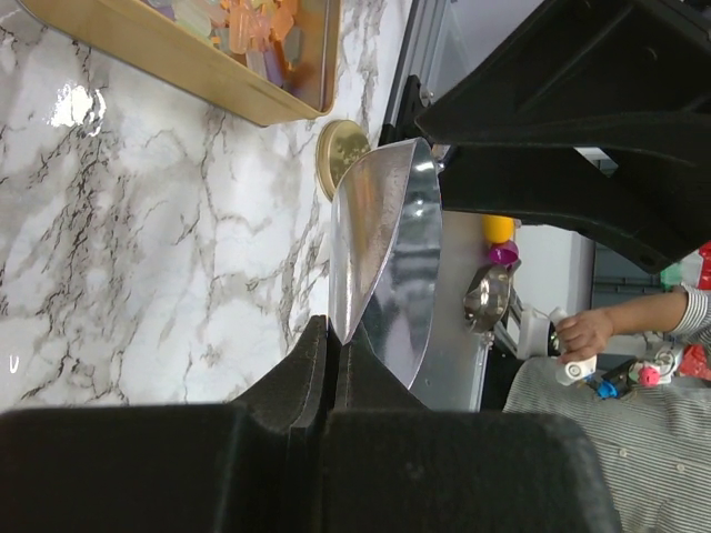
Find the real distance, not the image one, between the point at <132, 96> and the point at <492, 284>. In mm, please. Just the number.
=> 718
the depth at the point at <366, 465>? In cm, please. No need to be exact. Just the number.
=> 3
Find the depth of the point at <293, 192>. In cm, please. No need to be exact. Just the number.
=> 37
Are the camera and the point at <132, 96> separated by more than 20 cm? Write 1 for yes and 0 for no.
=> 1
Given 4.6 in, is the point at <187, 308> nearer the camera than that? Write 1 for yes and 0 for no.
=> 0
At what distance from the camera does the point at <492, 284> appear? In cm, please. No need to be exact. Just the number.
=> 84
